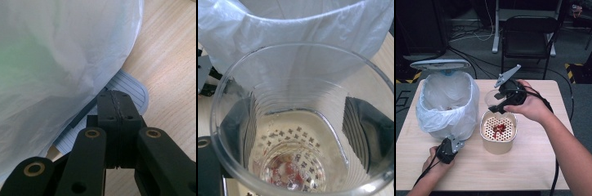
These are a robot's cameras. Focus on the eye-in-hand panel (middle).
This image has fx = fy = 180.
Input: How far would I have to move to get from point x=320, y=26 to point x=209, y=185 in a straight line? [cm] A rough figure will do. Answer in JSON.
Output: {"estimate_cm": 14}
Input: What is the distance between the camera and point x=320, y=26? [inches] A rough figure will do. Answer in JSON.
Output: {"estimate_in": 6}
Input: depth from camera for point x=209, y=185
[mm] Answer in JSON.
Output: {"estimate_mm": 50}
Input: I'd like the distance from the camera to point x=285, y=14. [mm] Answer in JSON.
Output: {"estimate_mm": 340}
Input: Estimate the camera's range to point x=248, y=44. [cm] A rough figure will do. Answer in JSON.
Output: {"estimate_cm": 16}
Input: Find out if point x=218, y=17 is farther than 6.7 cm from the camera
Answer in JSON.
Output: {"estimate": true}
